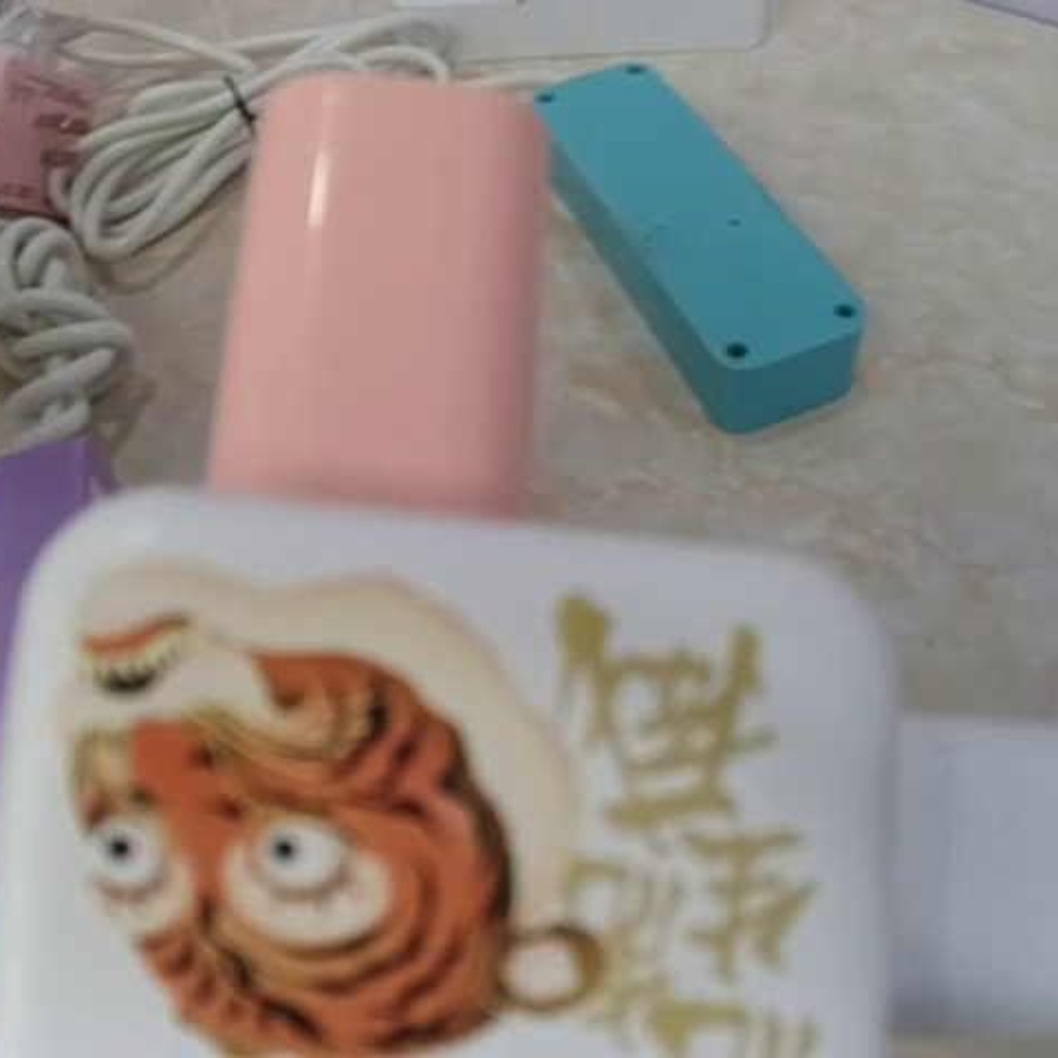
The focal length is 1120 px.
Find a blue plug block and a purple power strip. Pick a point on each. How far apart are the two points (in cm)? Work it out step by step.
Blue plug block: pixel (757, 320), depth: about 31.5 cm
Purple power strip: pixel (42, 486), depth: about 31.2 cm
Offset in the image plane: about 21.1 cm
Depth offset = 31.5 - 31.2 = 0.3 cm
Total distance = sqrt(offset in the image plane^2 + depth offset^2) = sqrt(21.1^2 + 0.3^2) = 21.1 cm
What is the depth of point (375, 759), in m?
0.062
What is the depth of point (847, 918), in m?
0.061
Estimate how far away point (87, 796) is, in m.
0.062
